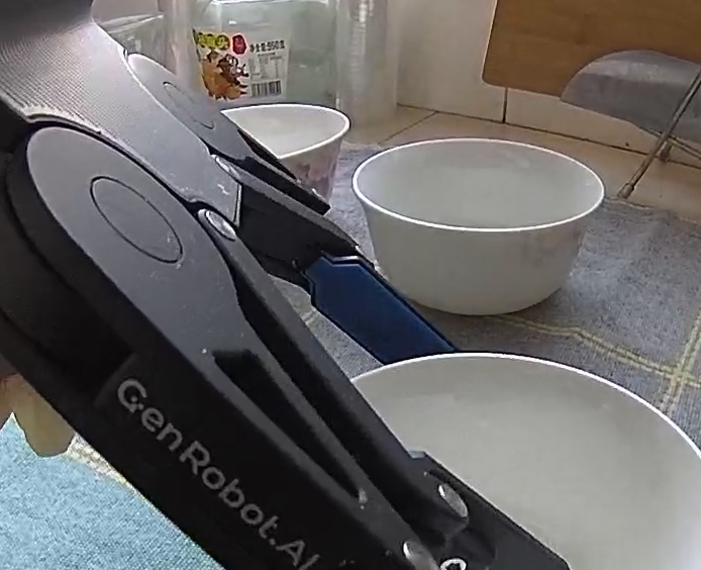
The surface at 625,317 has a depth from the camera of 12.7 inches.
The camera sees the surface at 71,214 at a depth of 3.7 inches.
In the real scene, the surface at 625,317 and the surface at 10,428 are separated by 10.5 inches, point to point.
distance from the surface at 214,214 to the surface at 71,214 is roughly 1.7 inches
